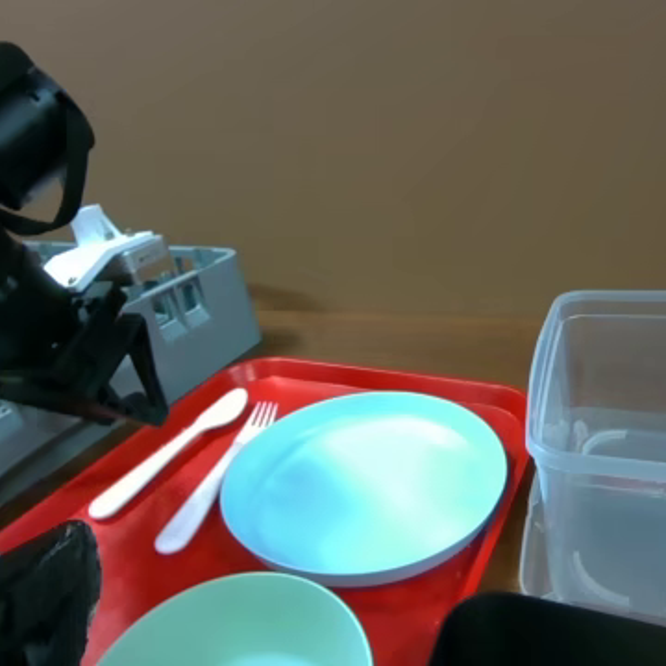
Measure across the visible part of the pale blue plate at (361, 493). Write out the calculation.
Real size ≈ 17.9 cm
Edge pixels: (222, 489), (502, 489)
Size in pixels = 502 - 222 = 280 px
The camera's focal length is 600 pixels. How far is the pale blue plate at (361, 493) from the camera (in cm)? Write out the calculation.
Depth = focal length * real size / size in pixels = 600 * 17.9 / 280 = 38.4 cm
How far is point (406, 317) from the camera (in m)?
0.654
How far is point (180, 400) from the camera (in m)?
0.556
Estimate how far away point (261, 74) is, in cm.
60.3
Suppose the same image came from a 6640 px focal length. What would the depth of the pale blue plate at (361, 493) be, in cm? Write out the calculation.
Depth = focal length * real size / size in pixels = 6640 * 17.9 / 280 = 424.5 cm
